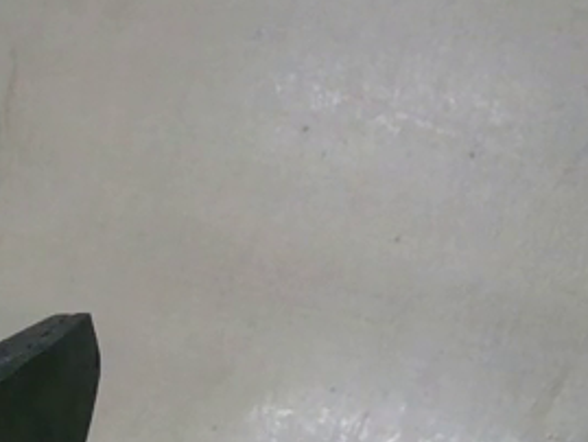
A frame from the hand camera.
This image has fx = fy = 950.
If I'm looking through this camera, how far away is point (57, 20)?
Its depth is about 42.8 cm.
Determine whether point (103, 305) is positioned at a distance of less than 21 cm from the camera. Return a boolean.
false
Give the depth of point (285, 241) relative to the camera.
It's about 37.2 cm away.
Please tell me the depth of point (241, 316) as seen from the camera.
Roughly 38.3 cm.
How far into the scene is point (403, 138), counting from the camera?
I'd say 34.5 cm.
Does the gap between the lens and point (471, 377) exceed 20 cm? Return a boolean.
true
